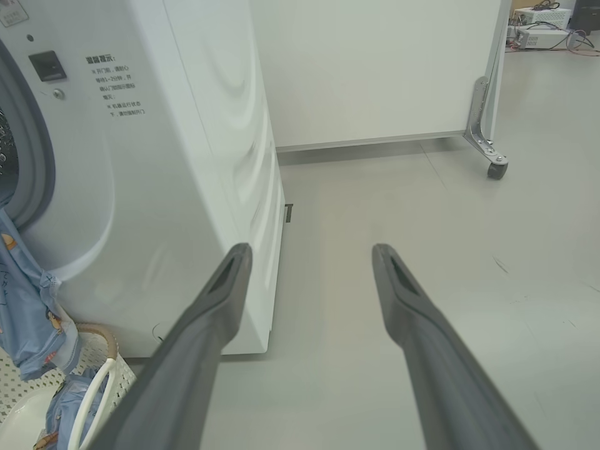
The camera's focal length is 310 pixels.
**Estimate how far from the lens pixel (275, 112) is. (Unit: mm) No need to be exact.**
953

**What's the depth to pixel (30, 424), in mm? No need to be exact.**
463

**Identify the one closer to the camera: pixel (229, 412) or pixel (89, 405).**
pixel (89, 405)

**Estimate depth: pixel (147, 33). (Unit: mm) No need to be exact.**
229

